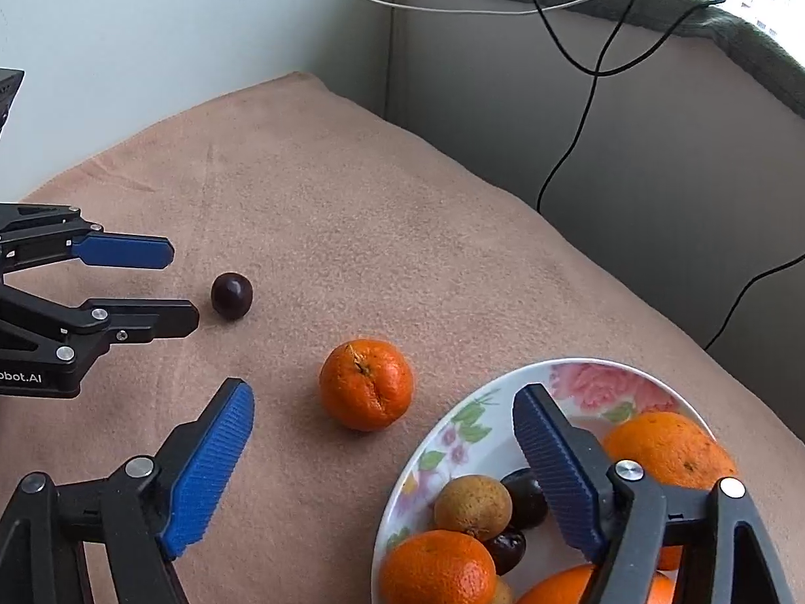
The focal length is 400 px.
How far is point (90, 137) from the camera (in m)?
0.27
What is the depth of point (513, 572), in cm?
13.2
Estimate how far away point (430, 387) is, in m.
0.19
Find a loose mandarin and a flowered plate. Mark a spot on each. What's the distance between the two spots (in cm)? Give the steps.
Loose mandarin: at (365, 384), depth ~ 16.1 cm
Flowered plate: at (462, 416), depth ~ 15.2 cm
Difference in the image plane ~ 4.1 cm
Depth difference = 16.1 - 15.2 = 0.9 cm
Distance = sqrt(difference in the image plane**2 + depth difference**2) = sqrt(4.1**2 + 0.9**2) = 4.2 cm
